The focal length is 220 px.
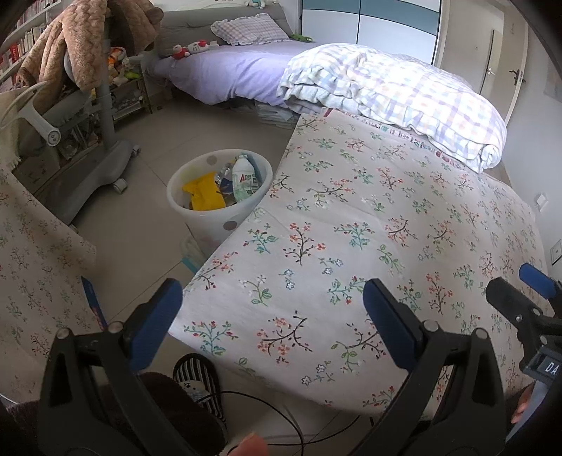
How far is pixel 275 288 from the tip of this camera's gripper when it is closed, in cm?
10.1

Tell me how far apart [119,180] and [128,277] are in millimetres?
456

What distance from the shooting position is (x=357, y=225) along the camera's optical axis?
28.0 cm

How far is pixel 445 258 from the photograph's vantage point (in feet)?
0.790

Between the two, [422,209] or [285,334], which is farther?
[422,209]

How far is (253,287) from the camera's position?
22.3 cm

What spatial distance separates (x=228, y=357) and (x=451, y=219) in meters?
0.404

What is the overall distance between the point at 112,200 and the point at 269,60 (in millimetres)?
873

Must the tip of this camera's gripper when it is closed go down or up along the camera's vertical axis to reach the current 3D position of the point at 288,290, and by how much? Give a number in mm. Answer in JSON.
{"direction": "down", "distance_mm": 40}

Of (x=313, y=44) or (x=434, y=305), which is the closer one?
(x=434, y=305)

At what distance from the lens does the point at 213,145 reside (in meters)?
0.963

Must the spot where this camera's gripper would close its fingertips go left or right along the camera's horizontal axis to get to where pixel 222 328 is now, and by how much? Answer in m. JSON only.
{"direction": "left", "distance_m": 0.050}

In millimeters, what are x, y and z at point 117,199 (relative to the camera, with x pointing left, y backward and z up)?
(663, -748, 93)

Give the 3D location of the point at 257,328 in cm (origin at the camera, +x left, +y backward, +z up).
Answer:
(1.4, -19.5, -10.7)

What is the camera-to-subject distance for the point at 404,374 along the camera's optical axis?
0.153 meters

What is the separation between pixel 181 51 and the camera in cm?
94.1

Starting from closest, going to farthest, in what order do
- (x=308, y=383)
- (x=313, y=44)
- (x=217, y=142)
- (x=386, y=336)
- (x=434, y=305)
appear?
(x=386, y=336), (x=308, y=383), (x=434, y=305), (x=217, y=142), (x=313, y=44)

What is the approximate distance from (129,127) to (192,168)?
1.318m

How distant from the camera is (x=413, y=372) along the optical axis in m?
0.042

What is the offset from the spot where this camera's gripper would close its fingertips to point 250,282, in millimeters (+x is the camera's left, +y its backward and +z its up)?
(24, -95, -32)

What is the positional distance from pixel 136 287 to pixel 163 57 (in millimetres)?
1528

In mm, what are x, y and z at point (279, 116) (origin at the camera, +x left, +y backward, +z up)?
(-35, -1006, 528)

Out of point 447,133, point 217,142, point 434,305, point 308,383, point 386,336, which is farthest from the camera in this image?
point 217,142

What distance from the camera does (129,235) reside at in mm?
636

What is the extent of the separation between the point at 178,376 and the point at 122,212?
63.9cm

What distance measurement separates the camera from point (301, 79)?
52.6cm

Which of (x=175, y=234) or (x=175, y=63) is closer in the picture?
(x=175, y=234)
